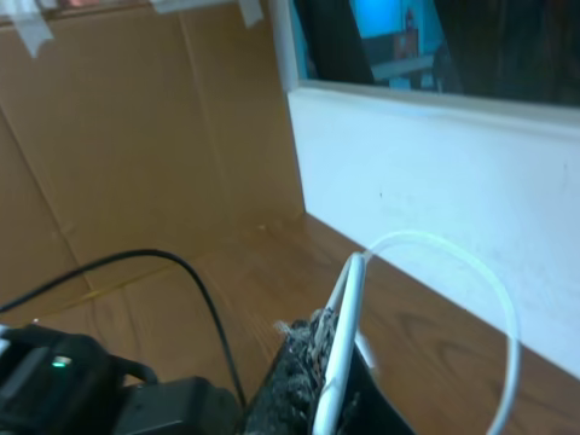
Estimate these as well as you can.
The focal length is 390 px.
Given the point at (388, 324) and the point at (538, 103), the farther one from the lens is the point at (388, 324).
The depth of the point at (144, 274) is 40 in.
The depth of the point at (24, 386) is 10 in.
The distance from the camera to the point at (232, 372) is 26 in.
